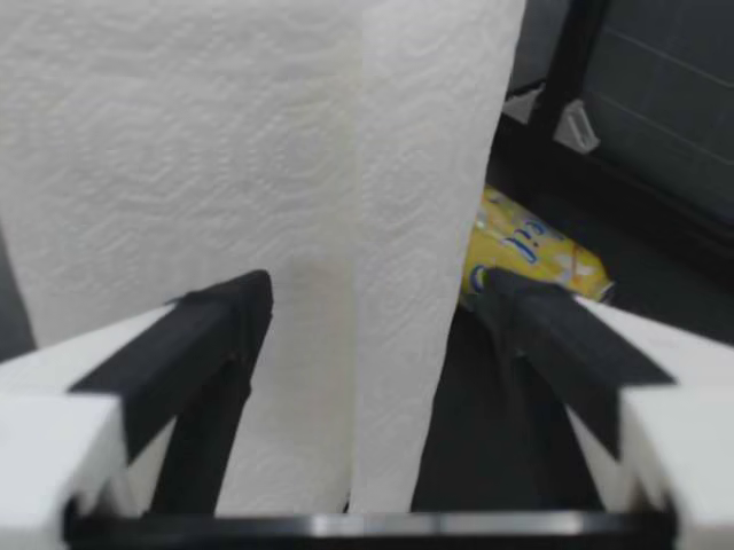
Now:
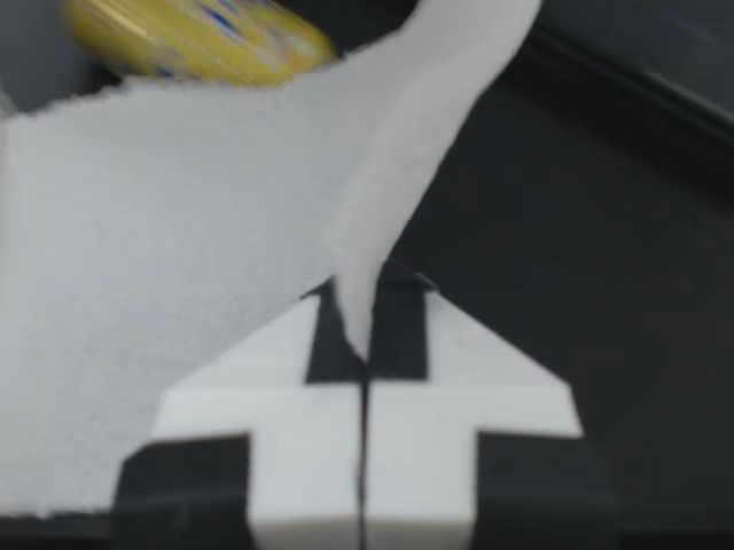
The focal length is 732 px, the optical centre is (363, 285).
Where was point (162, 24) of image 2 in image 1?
[476, 252]
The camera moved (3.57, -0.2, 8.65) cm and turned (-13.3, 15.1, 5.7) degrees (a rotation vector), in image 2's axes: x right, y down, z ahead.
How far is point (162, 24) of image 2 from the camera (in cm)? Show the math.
In image 1: (476, 252)
Lens distortion: small
Corrected for the turn = (476, 252) rotated by (13.3, -15.1, -5.7) degrees = (269, 75)
Shift in x = 269 - 162 = 107 px
Pixels from centre = 269 - 363 = -94 px
Depth = (focal length * move right - pixels from centre * move ahead) / shift = (732 * 3.57 - (-94) * 8.65) / 107 = (2613.24 - (-813.1)) / 107 = 3426.34 / 107 = 32.0 cm
